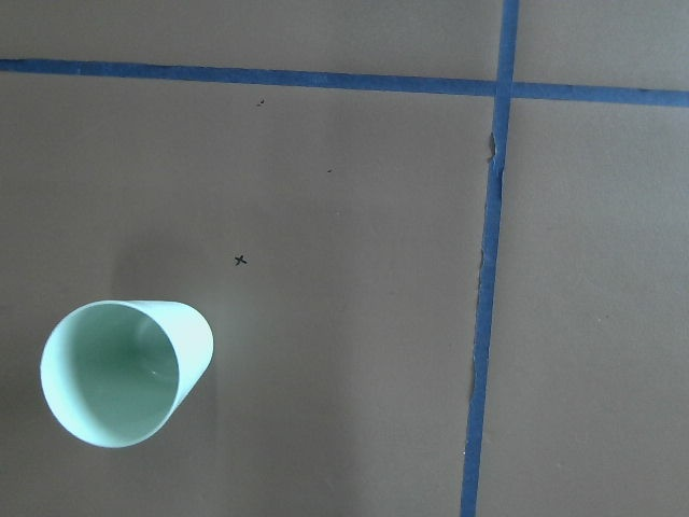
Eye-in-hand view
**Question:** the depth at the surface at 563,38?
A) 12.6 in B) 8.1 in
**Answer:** A) 12.6 in

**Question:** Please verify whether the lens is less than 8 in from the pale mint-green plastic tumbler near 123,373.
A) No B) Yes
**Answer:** A) No

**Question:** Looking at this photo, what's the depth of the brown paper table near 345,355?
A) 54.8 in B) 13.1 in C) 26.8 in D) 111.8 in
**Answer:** B) 13.1 in

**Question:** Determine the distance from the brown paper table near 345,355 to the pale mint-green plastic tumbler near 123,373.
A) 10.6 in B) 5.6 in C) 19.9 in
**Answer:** B) 5.6 in

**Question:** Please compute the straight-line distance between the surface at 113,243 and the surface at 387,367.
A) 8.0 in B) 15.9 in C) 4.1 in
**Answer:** A) 8.0 in

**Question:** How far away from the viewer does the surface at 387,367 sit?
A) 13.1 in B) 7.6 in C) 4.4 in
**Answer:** A) 13.1 in

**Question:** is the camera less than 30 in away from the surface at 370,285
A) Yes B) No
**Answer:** A) Yes

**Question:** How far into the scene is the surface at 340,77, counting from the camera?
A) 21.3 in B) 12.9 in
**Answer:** B) 12.9 in

